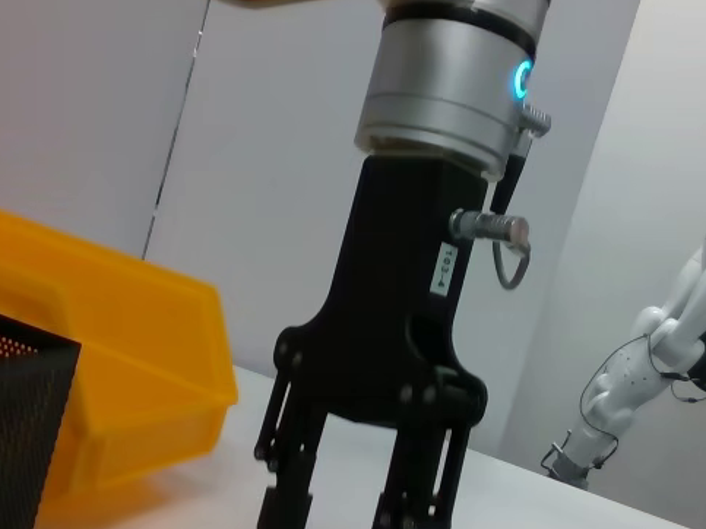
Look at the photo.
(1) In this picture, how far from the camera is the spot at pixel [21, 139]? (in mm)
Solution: 692 millimetres from the camera.
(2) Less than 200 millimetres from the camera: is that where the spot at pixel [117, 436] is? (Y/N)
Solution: N
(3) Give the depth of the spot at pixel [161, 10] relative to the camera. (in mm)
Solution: About 835 millimetres from the camera.
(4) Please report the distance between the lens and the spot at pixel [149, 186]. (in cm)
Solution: Somewhere near 90.1 centimetres.
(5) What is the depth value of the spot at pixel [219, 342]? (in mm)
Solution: I'd say 541 millimetres.
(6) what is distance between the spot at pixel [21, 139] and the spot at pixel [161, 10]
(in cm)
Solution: roughly 21.4 centimetres
